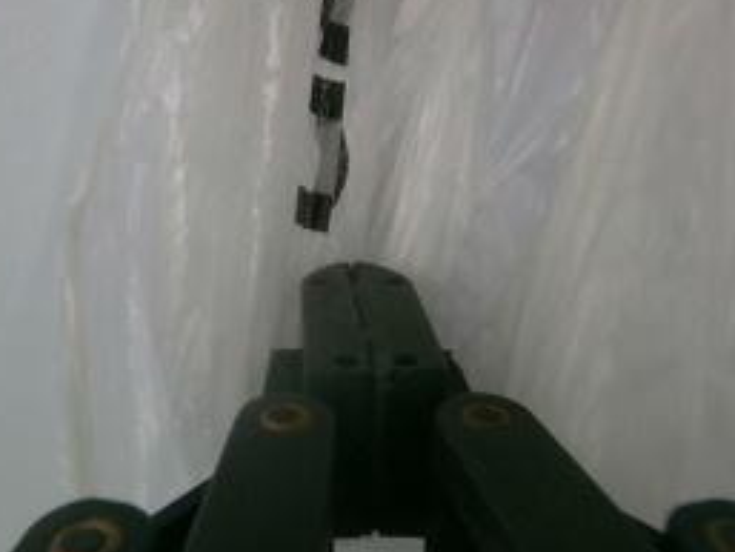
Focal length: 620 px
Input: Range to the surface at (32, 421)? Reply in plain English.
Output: About 115 mm from the camera.
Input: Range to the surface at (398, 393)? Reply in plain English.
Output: About 79 mm from the camera.
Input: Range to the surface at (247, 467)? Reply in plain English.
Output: About 63 mm from the camera.
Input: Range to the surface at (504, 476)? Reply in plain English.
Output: About 64 mm from the camera.
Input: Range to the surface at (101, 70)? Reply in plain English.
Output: About 117 mm from the camera.
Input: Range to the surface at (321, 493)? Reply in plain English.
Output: About 60 mm from the camera.
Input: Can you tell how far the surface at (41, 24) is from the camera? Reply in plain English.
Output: Looks like 118 mm.
